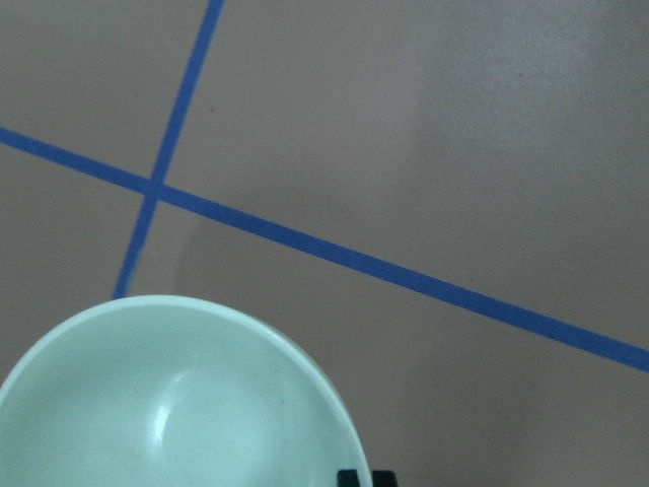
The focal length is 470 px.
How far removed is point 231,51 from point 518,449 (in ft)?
0.90

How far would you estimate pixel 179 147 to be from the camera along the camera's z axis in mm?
287

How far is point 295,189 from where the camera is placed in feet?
0.88

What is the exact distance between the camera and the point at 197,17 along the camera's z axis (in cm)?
28.9

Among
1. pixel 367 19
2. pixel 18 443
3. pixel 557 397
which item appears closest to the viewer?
pixel 18 443

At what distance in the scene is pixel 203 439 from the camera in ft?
0.66

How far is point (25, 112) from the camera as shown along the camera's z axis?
0.31 m

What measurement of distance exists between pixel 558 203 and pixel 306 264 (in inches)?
5.36

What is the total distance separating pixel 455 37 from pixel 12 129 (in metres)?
0.29

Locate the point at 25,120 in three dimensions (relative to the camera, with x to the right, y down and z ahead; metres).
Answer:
(-0.200, -0.081, 0.312)

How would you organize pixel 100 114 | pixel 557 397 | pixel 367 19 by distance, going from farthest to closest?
pixel 100 114, pixel 367 19, pixel 557 397

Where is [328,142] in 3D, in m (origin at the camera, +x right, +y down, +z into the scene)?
(0.002, -0.057, 0.267)

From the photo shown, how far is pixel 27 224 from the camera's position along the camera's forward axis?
1.002ft

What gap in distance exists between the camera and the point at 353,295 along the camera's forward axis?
259mm

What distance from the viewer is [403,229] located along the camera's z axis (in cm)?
25.5

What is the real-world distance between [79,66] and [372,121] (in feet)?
0.65

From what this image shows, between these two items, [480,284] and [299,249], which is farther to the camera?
[299,249]

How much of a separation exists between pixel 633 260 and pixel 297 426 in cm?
18.1

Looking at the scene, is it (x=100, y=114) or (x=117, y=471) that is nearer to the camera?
(x=117, y=471)

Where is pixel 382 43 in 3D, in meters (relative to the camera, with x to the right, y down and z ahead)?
(0.033, -0.112, 0.264)

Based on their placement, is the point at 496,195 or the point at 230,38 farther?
the point at 230,38

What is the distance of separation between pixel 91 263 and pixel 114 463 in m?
0.14

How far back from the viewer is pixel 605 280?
232 millimetres
